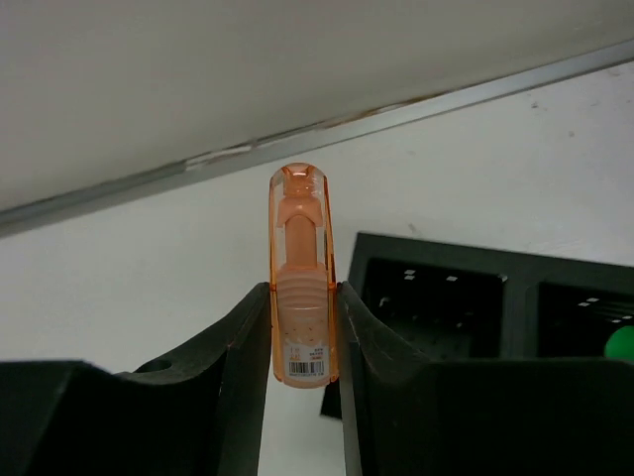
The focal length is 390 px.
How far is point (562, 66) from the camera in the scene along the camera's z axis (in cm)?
40.6

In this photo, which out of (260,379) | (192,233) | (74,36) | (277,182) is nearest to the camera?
(260,379)

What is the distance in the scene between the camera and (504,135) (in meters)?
0.380

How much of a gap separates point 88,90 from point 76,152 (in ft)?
0.308

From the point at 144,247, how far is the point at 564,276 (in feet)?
1.265

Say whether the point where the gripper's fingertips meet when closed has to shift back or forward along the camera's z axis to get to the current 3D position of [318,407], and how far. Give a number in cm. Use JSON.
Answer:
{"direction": "forward", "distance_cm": 17.6}

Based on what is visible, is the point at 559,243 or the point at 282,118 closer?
the point at 559,243

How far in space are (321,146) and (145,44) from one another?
189mm

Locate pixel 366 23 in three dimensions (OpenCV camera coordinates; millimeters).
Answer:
(42, -194, 346)

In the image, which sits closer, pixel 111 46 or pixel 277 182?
pixel 277 182

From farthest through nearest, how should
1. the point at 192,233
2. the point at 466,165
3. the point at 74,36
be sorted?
the point at 192,233, the point at 466,165, the point at 74,36

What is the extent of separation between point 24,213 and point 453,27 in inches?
20.89

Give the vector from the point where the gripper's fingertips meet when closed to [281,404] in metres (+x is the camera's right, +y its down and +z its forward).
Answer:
(-0.026, 0.120, 0.183)

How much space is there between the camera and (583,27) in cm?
38.6

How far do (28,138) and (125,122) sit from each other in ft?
0.323

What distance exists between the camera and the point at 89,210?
0.458 m

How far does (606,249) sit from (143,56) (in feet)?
1.400

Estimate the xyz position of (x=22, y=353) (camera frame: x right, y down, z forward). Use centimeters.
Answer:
(-31.0, 11.8, 40.5)

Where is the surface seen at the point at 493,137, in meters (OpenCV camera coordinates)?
(0.172, -0.102, 0.382)

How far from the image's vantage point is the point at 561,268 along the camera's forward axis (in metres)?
0.203

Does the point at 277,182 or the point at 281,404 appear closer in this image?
the point at 277,182

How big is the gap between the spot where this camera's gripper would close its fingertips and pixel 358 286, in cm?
7.8

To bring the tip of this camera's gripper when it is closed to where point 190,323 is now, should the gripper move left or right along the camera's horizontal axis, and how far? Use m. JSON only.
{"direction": "left", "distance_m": 0.119}

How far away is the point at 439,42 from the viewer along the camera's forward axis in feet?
1.236

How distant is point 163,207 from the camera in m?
0.436

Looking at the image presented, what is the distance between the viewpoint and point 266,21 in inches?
12.94

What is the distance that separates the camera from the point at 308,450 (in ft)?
1.033
